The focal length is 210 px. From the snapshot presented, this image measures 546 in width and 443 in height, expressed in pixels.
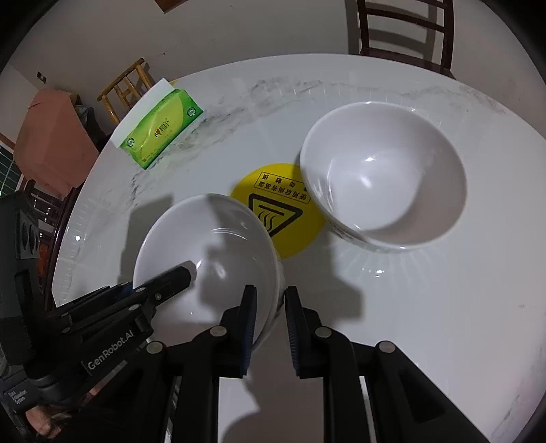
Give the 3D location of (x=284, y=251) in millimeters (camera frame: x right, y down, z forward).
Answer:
(12, 13, 173)

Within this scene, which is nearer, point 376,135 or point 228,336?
point 228,336

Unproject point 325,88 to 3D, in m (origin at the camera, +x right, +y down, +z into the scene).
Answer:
(0.075, -0.198, 0.224)

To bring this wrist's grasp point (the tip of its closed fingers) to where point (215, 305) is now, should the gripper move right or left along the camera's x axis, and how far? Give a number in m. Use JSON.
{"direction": "left", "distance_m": 0.046}

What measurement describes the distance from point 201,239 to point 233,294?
0.166ft

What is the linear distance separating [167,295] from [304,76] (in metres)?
0.33

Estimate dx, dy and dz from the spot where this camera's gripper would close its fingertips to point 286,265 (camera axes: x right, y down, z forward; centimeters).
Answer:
(1.3, -1.2, 4.0)

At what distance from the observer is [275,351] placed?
0.487 ft

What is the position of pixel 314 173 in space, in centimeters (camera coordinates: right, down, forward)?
(2.8, -3.9, 12.7)

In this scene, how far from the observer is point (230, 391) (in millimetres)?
146

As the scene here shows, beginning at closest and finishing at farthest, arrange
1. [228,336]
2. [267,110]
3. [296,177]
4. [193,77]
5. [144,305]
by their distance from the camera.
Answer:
[228,336], [144,305], [296,177], [267,110], [193,77]

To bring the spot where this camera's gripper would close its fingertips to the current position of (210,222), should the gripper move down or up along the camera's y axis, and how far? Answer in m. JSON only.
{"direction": "up", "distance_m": 0.046}

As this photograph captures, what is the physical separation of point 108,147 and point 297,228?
0.59m

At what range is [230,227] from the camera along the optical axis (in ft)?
0.50

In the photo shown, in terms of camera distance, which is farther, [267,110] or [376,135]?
[267,110]

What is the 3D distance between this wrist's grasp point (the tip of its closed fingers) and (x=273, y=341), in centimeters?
5.3

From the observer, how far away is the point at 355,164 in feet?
0.57

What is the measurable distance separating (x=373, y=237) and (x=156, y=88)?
350 millimetres

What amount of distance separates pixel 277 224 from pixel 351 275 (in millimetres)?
76

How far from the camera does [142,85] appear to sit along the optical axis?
881 millimetres

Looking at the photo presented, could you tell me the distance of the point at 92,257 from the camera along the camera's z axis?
276 millimetres

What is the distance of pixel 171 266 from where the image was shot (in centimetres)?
15.5

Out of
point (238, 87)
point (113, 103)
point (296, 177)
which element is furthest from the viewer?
point (113, 103)

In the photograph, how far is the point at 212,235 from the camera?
6.27 inches

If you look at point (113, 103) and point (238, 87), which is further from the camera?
point (113, 103)

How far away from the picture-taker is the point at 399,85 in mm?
193

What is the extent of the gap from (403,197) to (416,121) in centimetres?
6.8
